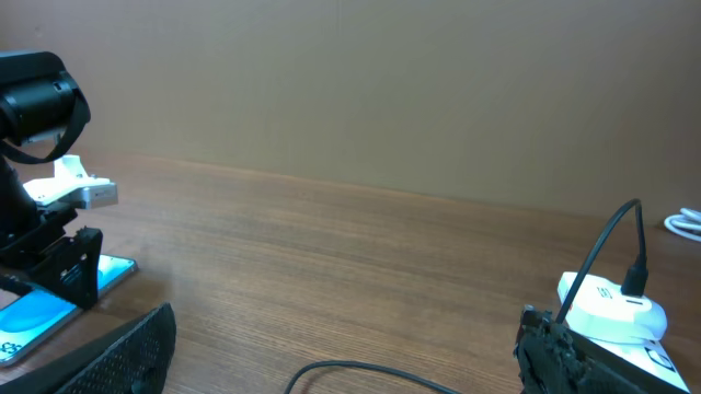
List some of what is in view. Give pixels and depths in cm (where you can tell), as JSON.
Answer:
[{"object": "socket", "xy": [613, 306], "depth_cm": 29.2}, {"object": "phone", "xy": [45, 312], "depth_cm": 33.3}, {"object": "cable", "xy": [348, 363]}]

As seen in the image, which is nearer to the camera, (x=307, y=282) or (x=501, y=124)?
(x=307, y=282)

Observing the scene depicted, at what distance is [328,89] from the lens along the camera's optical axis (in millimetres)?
594

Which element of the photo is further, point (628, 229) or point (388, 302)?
point (628, 229)

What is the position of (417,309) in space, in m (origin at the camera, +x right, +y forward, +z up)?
(0.073, 0.364, -0.116)

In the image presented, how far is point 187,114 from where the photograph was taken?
2.271 ft

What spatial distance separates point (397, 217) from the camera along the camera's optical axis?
0.54 meters

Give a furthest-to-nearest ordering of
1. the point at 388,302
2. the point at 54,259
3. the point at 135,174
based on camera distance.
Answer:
the point at 135,174
the point at 388,302
the point at 54,259

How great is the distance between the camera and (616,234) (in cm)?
51.0

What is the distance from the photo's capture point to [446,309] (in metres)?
0.36

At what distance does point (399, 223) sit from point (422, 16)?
0.30 meters

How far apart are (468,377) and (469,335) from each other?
47 mm

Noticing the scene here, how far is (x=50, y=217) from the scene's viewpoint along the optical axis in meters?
0.30

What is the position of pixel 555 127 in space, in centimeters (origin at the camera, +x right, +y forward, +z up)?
(30.9, 52.3, 10.2)

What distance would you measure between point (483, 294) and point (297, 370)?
8.43 inches

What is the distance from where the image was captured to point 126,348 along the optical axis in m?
0.07

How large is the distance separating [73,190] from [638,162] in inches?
27.94

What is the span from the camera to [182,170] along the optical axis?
68.7 cm
